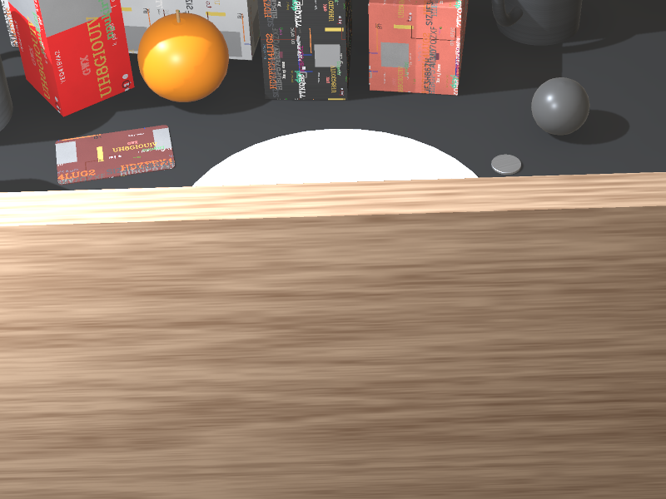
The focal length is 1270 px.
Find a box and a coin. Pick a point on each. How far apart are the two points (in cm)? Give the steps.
Box: pixel (416, 45), depth ≈ 96.9 cm
Coin: pixel (506, 164), depth ≈ 92.8 cm
Offset across the image ≈ 11.3 cm
Depth offset = 96.9 − 92.8 = 4.1 cm
Distance = √(offset across the image² + depth offset²) = √(11.3² + 4.1²) = 12.0 cm
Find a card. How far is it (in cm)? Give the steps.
Position in the image: (114, 155)
Edges: (57, 162), (170, 146)
Size in the image = √((170 − 57)² + (162 − 146)²) = 114 px
Physical size ≈ 8.5 cm
Depth = focal length × physical size ÷ size in the image = 1270 × 8.5 ÷ 114 = 94.7 cm
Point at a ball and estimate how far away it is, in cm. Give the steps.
Position in the image: (560, 106)
Edges: (539, 126), (581, 85)
Size in the image = √((581 − 539)² + (126 − 85)²) = 59 px
Physical size ≈ 4.2 cm
Depth = focal length × physical size ÷ size in the image = 1270 × 4.2 ÷ 59 = 90.4 cm
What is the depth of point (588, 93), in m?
0.992
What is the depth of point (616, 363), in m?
0.539
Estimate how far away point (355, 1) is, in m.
1.102
